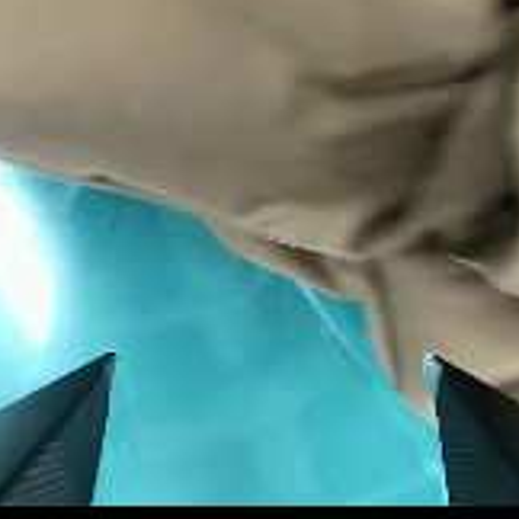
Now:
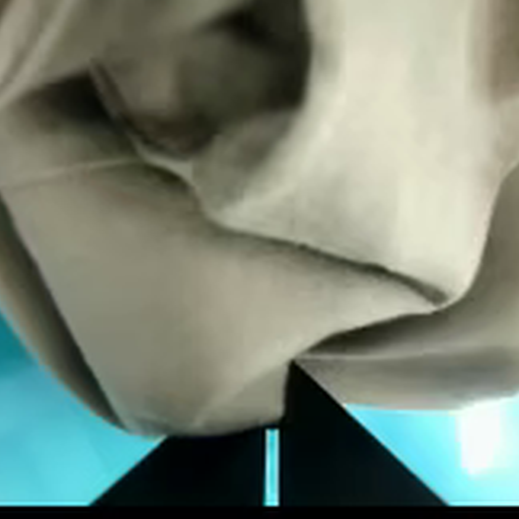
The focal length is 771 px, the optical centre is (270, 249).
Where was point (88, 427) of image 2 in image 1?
[390, 397]
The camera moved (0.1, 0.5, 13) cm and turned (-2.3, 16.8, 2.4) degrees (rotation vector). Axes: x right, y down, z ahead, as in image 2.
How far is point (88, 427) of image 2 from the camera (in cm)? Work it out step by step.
In image 1: (390, 397)
Lens distortion: small
Corrected for the turn = (390, 397) rotated by (2.3, -16.8, -2.4) degrees = (168, 364)
Disparity in x = 168 - 88 = 80 px
Pixels from centre = 168 - 270 = -102 px
Depth = (focal length × move right - pixels from centre × move ahead) / disparity = (771 × 0.1 - (-102) × 13) / 80 = (77.1 - (-1326)) / 80 = 1403.1 / 80 = 17.5 cm
